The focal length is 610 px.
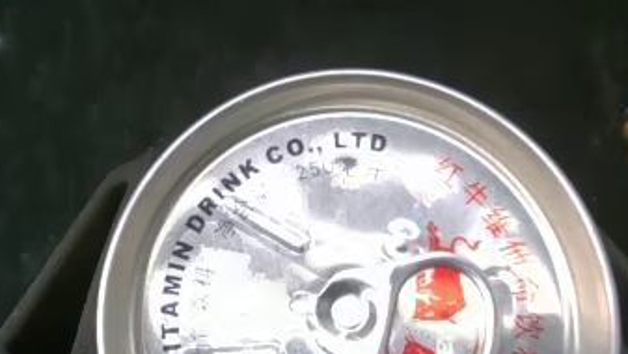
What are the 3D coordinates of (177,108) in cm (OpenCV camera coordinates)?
(-4.0, -2.0, 17.8)

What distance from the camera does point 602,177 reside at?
16.6 centimetres

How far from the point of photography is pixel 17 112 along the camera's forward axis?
0.590 feet

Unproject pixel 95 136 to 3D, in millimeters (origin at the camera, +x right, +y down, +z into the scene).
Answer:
(-65, -12, 176)

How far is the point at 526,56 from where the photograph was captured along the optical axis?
177 mm

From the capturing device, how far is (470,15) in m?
0.182

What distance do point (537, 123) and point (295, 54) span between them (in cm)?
7.1

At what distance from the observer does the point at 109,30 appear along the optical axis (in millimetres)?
186

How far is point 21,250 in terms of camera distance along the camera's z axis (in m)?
0.168

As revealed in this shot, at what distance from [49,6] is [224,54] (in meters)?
0.060

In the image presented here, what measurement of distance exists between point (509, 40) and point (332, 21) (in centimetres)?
5.1

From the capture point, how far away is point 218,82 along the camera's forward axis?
0.180m

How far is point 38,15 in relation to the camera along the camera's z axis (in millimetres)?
189

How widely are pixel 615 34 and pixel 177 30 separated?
127mm

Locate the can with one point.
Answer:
(354, 304)
